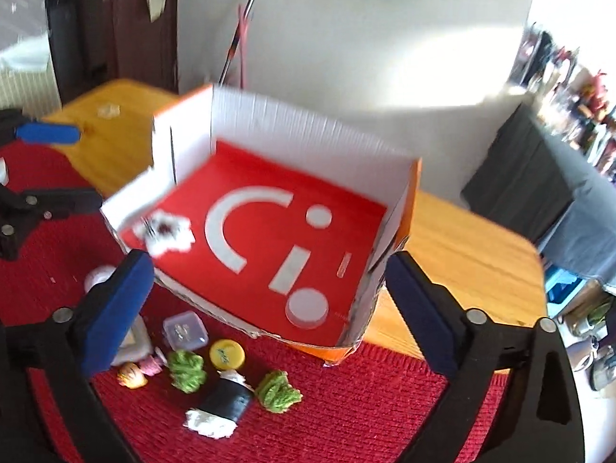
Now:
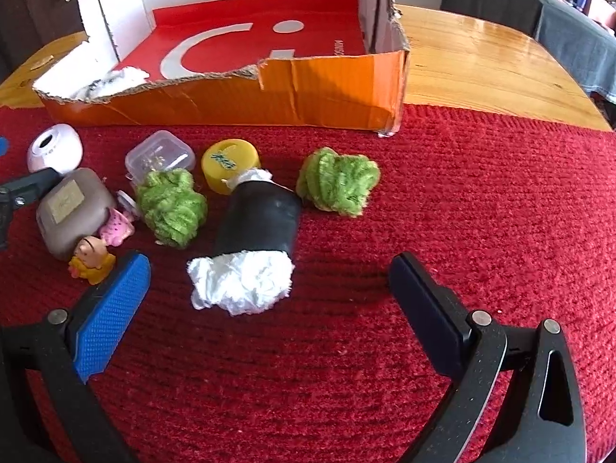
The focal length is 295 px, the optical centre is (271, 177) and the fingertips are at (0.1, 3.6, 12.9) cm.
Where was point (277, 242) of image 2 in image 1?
[232, 417]
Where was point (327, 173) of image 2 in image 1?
[270, 397]
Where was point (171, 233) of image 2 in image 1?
[182, 388]
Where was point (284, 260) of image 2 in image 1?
[232, 424]
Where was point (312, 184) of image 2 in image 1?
[261, 395]
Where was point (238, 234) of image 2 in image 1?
[216, 406]
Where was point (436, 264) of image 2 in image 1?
[308, 448]
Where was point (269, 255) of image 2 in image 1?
[226, 421]
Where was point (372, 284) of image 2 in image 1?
[270, 444]
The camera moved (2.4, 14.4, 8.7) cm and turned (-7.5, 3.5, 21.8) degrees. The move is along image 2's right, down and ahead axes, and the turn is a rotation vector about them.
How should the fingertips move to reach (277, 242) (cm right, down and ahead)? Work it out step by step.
Match in image 1: (232, 417)
Lens distortion: too large to triangulate
Depth by eye: about 11.4 cm
Right of the camera = (x - centre x) * depth / focal length = (277 - 271) * 11.4 / 295 = 0.2 cm
Down from the camera = (y - centre y) * depth / focal length = (242 - 177) * 11.4 / 295 = 2.5 cm
Offset = (right, down, depth) - fingertips = (0.2, 2.5, 11.4) - (0.1, 3.6, 12.9) = (0.1, -1.1, -1.5) cm
Would closing now pinch that exact spot? maybe
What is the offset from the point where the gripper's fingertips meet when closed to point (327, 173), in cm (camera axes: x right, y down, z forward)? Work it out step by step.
Match in image 1: (270, 397)
Lens distortion: too large to triangulate
Depth by eye: about 13.2 cm
Right of the camera = (x - centre x) * depth / focal length = (327 - 271) * 13.2 / 295 = 2.5 cm
Down from the camera = (y - centre y) * depth / focal length = (173 - 177) * 13.2 / 295 = -0.2 cm
Offset = (right, down, depth) - fingertips = (2.5, -0.2, 13.2) - (0.1, 3.6, 12.9) = (2.4, -3.8, 0.3) cm
Would closing now pinch that exact spot? no
